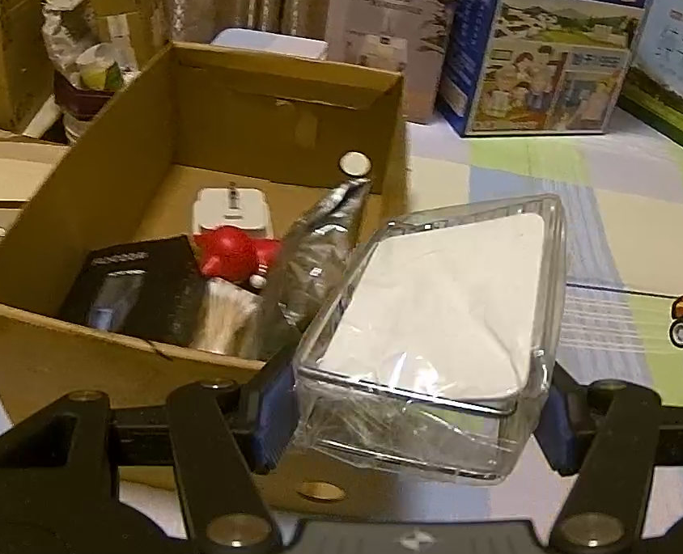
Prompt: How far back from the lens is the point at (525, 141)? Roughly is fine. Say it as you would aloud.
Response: Seventy centimetres

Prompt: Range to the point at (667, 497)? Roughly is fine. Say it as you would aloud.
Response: Thirty-four centimetres

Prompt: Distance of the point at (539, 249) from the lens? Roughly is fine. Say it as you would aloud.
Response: Fourteen centimetres

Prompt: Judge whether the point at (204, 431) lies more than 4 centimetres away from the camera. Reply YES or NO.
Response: YES

